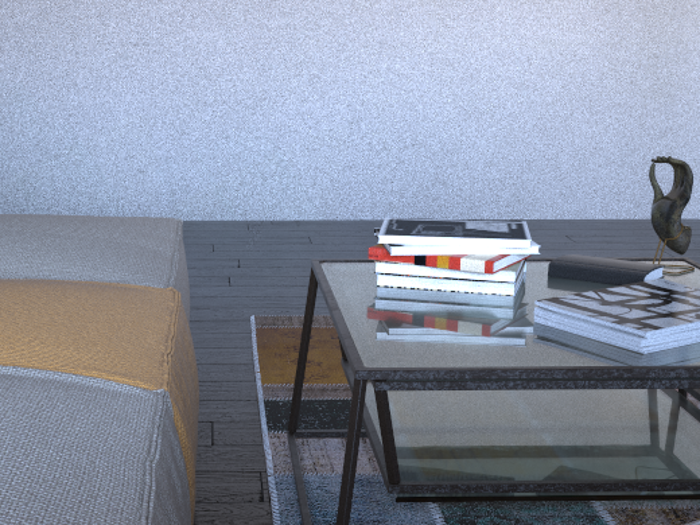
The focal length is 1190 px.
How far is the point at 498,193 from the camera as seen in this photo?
535cm

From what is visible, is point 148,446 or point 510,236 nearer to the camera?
point 148,446

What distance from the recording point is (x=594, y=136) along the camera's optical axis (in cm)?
534

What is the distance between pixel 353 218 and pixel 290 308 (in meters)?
1.67

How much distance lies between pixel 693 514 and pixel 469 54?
330cm

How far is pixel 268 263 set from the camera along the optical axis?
4349 mm

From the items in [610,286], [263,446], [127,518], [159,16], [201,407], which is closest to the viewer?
[127,518]

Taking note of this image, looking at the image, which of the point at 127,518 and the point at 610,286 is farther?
the point at 610,286

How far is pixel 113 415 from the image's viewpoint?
60.3 inches

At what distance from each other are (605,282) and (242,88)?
3.14 metres

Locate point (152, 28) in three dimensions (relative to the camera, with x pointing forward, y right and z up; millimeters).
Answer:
(5030, -837, 992)

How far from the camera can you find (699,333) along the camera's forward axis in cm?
184

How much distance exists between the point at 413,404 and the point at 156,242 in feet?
2.94

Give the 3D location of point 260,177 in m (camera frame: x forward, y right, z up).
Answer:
(5.21, -0.39, 0.37)

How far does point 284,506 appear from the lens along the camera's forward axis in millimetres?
2170

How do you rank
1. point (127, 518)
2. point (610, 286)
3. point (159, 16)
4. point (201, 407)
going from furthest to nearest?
point (159, 16)
point (201, 407)
point (610, 286)
point (127, 518)

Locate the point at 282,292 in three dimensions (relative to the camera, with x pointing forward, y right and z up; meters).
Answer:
(3.89, -0.22, -0.10)

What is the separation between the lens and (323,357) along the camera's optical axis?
313cm

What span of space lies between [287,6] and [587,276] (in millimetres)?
3130

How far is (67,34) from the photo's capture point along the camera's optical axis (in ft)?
16.4

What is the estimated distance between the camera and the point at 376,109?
521cm

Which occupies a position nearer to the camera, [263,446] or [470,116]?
[263,446]
